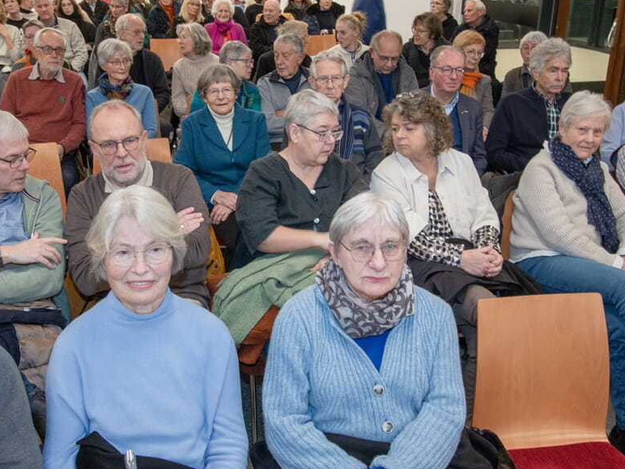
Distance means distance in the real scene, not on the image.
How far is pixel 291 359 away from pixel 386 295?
1.04 feet

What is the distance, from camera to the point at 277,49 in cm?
463

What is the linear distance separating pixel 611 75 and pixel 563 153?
373 centimetres

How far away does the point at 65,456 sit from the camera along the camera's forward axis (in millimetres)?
1668

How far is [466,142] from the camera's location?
3.98m

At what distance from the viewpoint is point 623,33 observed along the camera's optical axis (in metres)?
5.97

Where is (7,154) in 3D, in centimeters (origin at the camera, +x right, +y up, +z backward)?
(-111, 29, -241)

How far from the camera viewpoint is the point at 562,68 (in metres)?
3.89

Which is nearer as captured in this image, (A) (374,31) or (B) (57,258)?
(B) (57,258)

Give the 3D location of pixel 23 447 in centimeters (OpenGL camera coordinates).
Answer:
(-68, -50, -158)

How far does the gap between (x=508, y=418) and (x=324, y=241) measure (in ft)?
3.08

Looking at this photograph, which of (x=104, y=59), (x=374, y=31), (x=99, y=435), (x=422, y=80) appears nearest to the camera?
(x=99, y=435)

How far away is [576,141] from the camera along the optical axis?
2.93m

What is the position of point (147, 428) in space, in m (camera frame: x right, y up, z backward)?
(-0.42, -0.49, -1.71)

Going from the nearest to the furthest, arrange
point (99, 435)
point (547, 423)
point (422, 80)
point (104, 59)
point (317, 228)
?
point (99, 435), point (547, 423), point (317, 228), point (104, 59), point (422, 80)

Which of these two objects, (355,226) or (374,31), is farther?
(374,31)

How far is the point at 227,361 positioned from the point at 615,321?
5.44 ft

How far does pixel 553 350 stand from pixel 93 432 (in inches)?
54.6

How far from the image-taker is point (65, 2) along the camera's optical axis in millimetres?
8431

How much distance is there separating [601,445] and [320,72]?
2.50m

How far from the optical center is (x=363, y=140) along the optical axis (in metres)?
4.03

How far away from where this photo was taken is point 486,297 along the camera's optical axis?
2.56 metres

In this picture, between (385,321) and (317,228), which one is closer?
(385,321)
